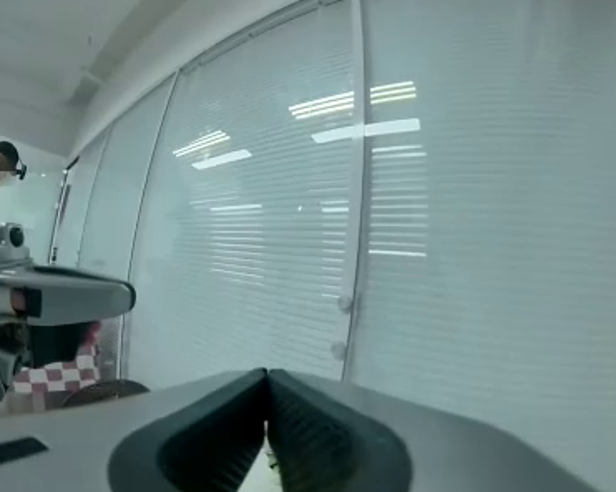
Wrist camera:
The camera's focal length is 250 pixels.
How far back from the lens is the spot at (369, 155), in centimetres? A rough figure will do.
63 cm

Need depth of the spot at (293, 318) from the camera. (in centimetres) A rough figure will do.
63 cm

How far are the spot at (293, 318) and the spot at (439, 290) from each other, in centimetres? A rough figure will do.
35 cm

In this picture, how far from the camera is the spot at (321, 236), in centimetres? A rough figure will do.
64 cm

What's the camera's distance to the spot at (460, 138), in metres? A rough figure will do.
0.53 m

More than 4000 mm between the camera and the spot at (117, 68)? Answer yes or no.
no

